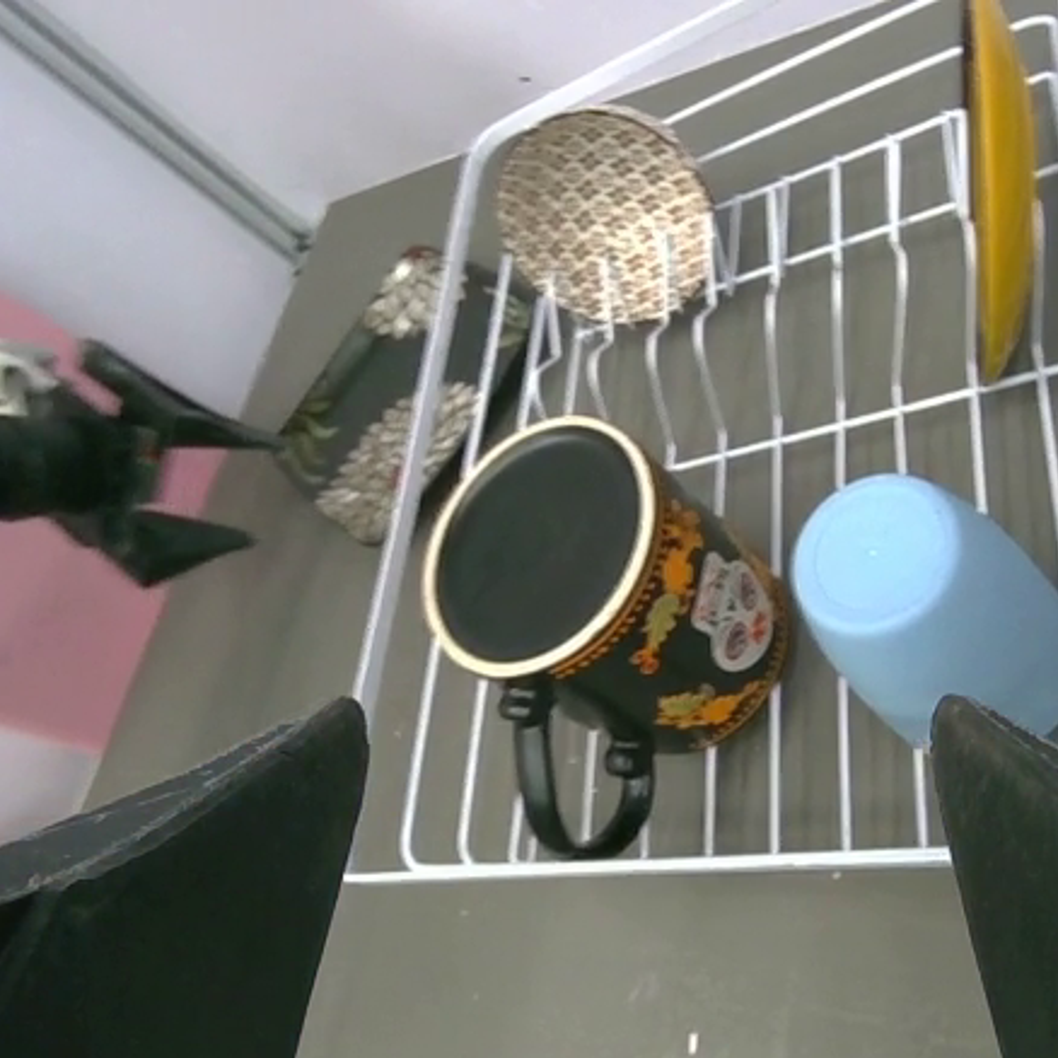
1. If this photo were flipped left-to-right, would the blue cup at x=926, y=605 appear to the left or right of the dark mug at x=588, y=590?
left
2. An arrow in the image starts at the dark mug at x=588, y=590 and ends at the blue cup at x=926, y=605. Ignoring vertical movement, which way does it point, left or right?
right
